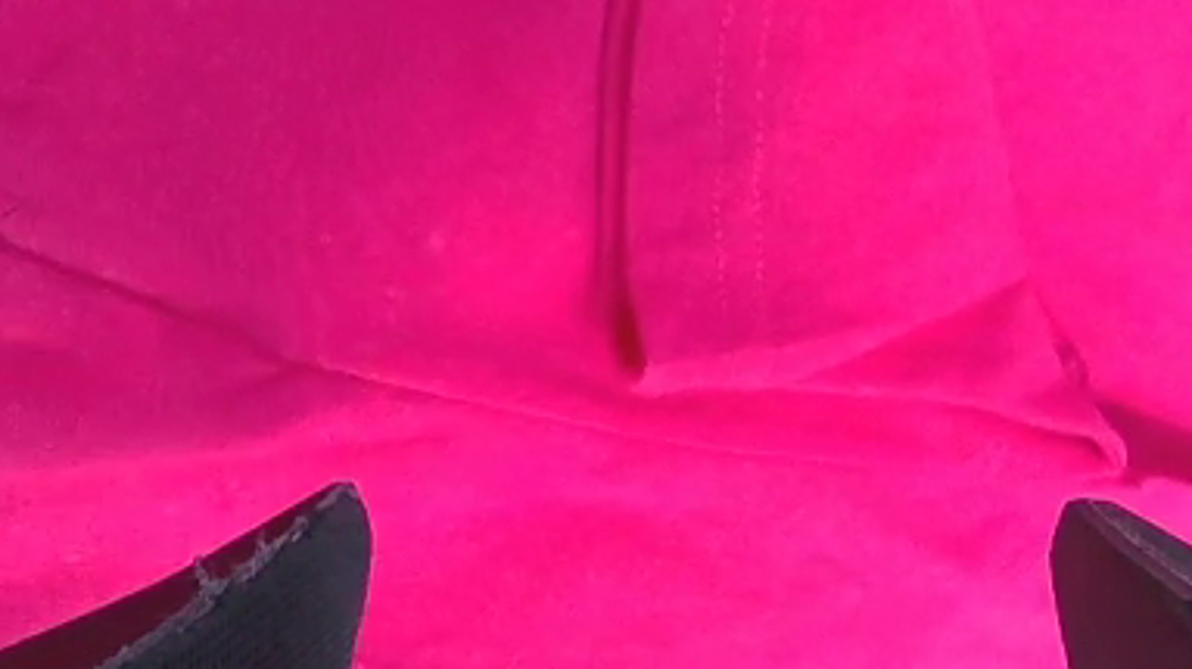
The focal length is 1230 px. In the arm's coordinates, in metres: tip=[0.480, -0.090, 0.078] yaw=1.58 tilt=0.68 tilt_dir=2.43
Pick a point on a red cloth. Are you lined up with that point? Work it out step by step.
Red cloth: at (732, 110)
Spot straight below the gripper: (575, 388)
Offset right in the image ≈ 0.026 m
Offset up in the image ≈ 0.041 m
Image right, in the arm's axes = (cos(yaw), sin(yaw)) = (cos(1.58), sin(1.58)) = (-0.009, 1.000)
Image up, in the arm's axes = (-sin(yaw), cos(yaw)) = (-1.000, -0.009)
Move = offset right * image right + offset up * image up = 0.026 * (-0.009, 1.000) + 0.041 * (-1.000, -0.009) = (-0.041, 0.026) m
Goal = tip + move = (0.480, -0.090) + (-0.041, 0.026) = (0.439, -0.064) m
Length of the move = sqrt((-0.041)^2 + 0.026^2) = 0.049 m
Lined up (within 0.02 m)? 0.049 >= 0.02, so no
